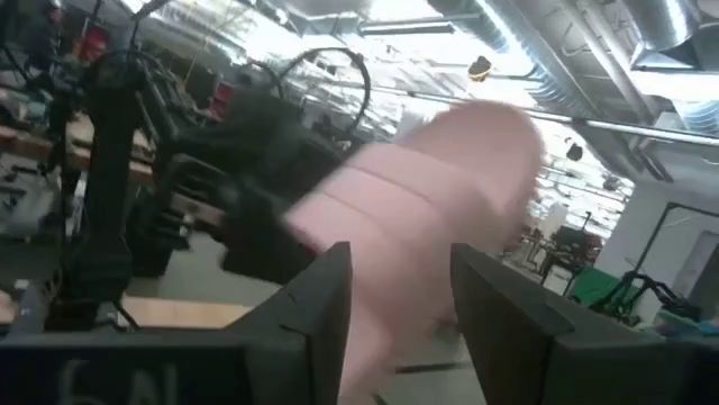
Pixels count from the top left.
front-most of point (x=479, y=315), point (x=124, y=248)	Point (x=479, y=315)
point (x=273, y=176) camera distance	28.5 centimeters
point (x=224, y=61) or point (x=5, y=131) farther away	Point (x=224, y=61)
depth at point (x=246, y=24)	502.8 centimeters
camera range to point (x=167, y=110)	41.1 centimeters
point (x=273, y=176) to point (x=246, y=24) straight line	554.6 centimeters
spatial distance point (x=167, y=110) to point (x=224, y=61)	524.5 centimeters
